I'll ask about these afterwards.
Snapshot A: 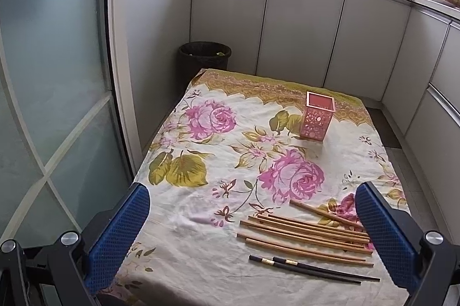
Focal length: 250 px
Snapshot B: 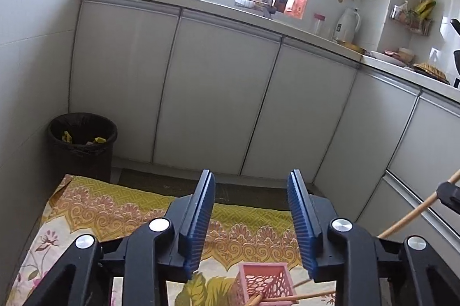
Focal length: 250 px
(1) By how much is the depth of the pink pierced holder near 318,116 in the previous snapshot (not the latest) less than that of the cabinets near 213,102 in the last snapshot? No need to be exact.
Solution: 360 millimeters
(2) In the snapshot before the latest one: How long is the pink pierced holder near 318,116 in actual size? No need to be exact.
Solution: 128 millimeters
